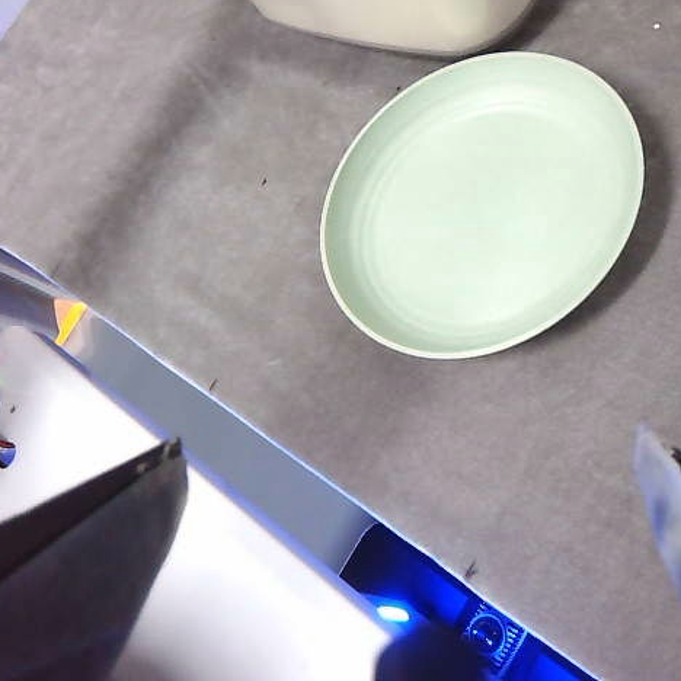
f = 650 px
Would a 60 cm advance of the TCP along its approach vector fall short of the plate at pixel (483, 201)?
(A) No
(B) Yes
(A) No
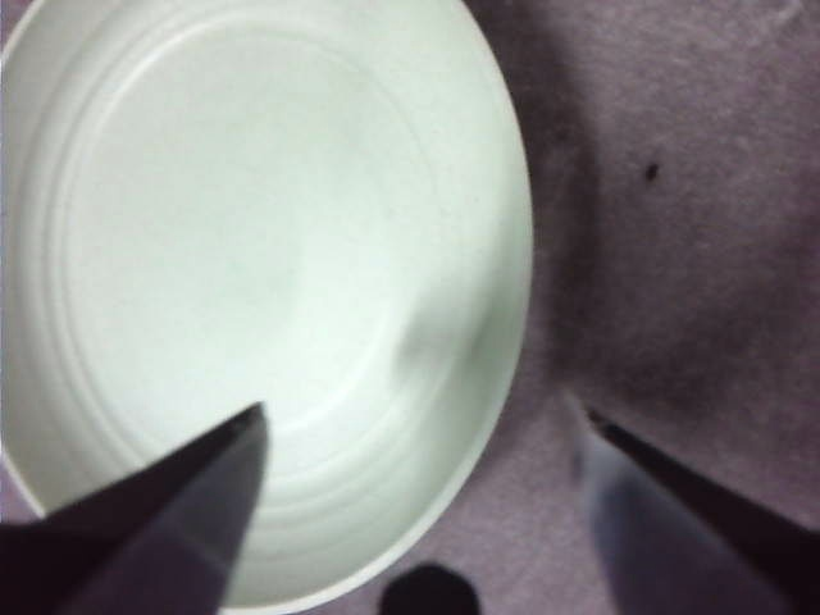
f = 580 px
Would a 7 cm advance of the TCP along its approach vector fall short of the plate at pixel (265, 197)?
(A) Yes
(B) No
(B) No
